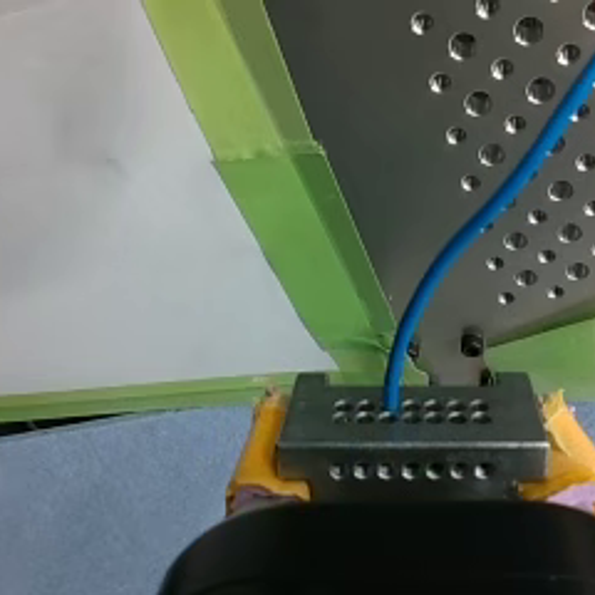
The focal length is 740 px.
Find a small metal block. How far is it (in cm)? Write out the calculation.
Position in the image: (449, 449)
Edges: (281, 437), (544, 437)
Size in pixels = 544 - 281 = 263 px
True size ≈ 3.6 cm
Depth = focal length * true size / size in pixels = 740 * 3.6 / 263 = 10.1 cm
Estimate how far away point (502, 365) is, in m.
0.332
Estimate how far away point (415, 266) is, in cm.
30.2
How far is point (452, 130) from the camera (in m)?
0.254
